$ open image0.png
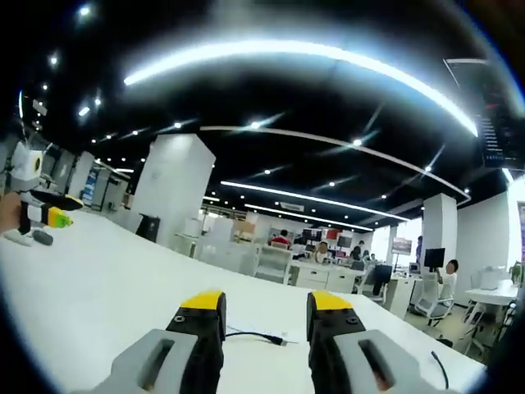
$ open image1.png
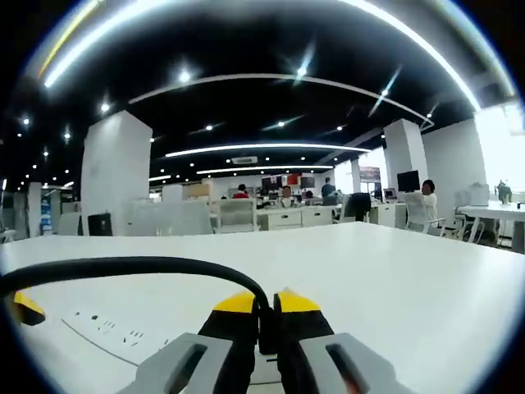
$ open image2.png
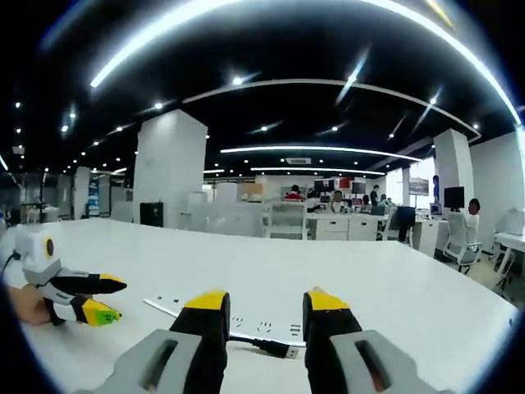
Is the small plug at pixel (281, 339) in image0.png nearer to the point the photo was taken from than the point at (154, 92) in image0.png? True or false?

True

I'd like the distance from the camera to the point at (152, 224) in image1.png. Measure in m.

I'd estimate 0.79 m.

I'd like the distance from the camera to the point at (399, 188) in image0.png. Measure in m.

Its depth is about 3.49 m.

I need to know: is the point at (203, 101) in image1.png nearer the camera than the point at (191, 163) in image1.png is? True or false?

True

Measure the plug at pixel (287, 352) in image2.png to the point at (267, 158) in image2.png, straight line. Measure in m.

Approximately 5.04 m.

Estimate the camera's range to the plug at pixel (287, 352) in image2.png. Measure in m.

I'd estimate 0.15 m.

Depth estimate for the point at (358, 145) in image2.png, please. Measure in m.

Around 4.42 m.

